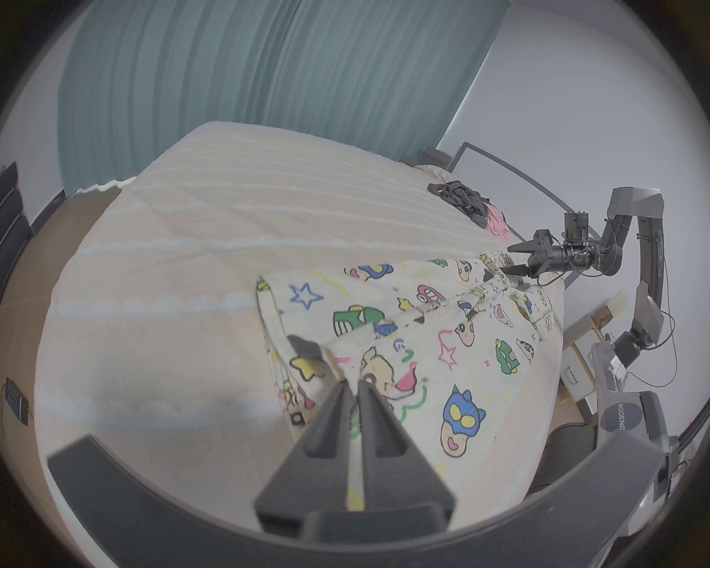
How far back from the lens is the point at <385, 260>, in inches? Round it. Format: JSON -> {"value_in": 10}
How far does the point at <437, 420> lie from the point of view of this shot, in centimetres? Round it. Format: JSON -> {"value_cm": 10}
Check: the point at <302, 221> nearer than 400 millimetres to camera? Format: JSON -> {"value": true}
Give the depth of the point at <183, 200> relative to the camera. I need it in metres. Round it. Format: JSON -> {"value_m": 0.19}
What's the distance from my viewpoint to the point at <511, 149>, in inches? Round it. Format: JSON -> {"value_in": 43}
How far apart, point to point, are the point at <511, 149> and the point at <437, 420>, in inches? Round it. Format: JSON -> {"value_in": 79}
